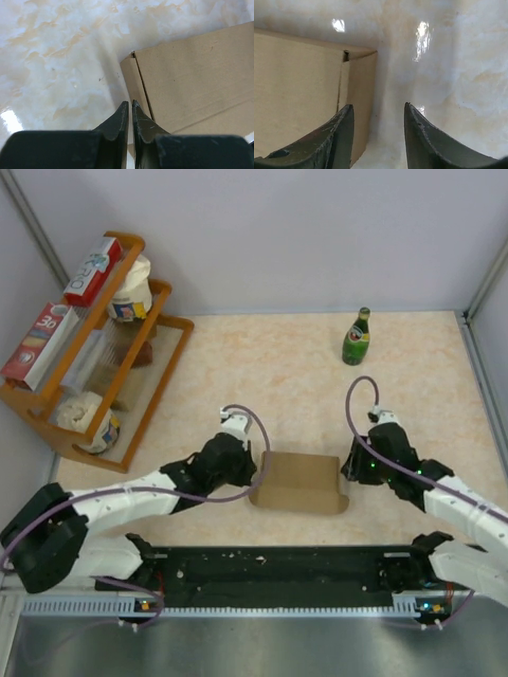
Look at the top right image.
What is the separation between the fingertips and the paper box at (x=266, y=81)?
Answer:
3 in
